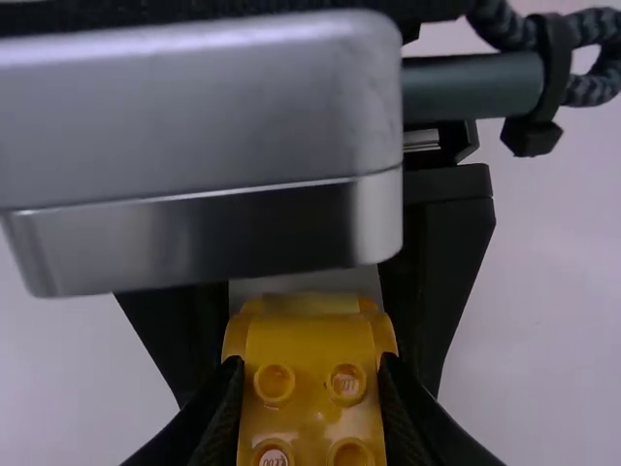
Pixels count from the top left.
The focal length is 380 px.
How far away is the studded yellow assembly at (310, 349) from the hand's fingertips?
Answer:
Roughly 0.8 cm.
